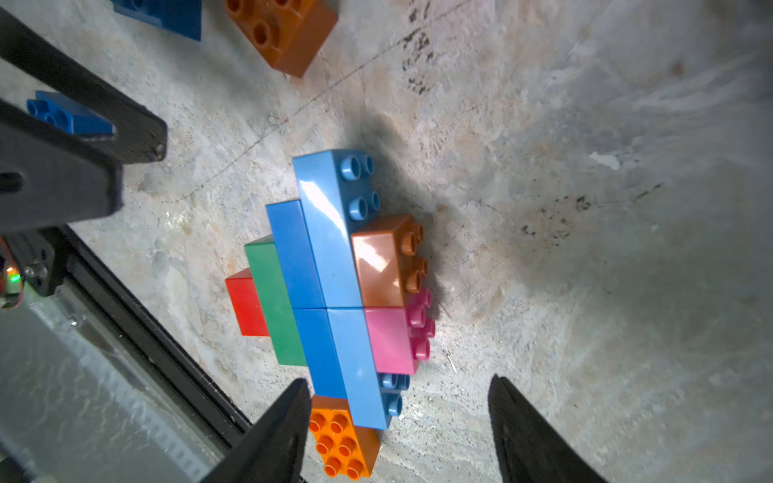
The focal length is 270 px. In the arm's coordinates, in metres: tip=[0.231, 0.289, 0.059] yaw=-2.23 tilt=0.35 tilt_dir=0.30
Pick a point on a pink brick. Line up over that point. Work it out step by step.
Pink brick: at (401, 329)
Going straight down, the gripper lands at: (409, 349)
Error right in the picture ≈ -0.004 m
Error up in the picture ≈ 0.008 m
Picture right, in the arm's axes = (cos(yaw), sin(yaw)) = (cos(-2.23), sin(-2.23)) = (-0.612, -0.790)
Picture up, in the arm's axes = (-sin(yaw), cos(yaw)) = (0.790, -0.612)
Move = error right × picture right + error up × picture up = -0.004 × (-0.612, -0.790) + 0.008 × (0.790, -0.612) = (0.009, -0.002) m
Target = tip + move = (0.231, 0.289) + (0.009, -0.002) = (0.240, 0.287) m
Distance to move = √(0.009² + (-0.002)²) = 0.009 m
Lined up already (within 0.02 m)? 0.009 < 0.02, so yes
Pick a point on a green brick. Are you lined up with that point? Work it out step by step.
Green brick: at (261, 250)
Going straight down, the gripper lands at: (409, 349)
Error right in the picture ≈ -0.072 m
Error up in the picture ≈ 0.034 m
Picture right, in the arm's axes = (cos(yaw), sin(yaw)) = (cos(-2.23), sin(-2.23)) = (-0.612, -0.790)
Picture up, in the arm's axes = (-sin(yaw), cos(yaw)) = (0.790, -0.612)
Move = error right × picture right + error up × picture up = -0.072 × (-0.612, -0.790) + 0.034 × (0.790, -0.612) = (0.071, 0.036) m
Target = tip + move = (0.231, 0.289) + (0.071, 0.036) = (0.302, 0.325) m
Distance to move = √(0.071² + 0.036²) = 0.080 m
Lined up (within 0.02 m)? 0.080 ≥ 0.02, so no
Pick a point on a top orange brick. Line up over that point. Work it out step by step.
Top orange brick: at (286, 27)
Going straight down, the gripper lands at: (409, 349)
Error right in the picture ≈ -0.057 m
Error up in the picture ≈ 0.121 m
Picture right, in the arm's axes = (cos(yaw), sin(yaw)) = (cos(-2.23), sin(-2.23)) = (-0.612, -0.790)
Picture up, in the arm's axes = (-sin(yaw), cos(yaw)) = (0.790, -0.612)
Move = error right × picture right + error up × picture up = -0.057 × (-0.612, -0.790) + 0.121 × (0.790, -0.612) = (0.130, -0.029) m
Target = tip + move = (0.231, 0.289) + (0.130, -0.029) = (0.361, 0.260) m
Distance to move = √(0.130² + (-0.029)²) = 0.133 m
Lined up already (within 0.02 m)? 0.133 ≥ 0.02, so no
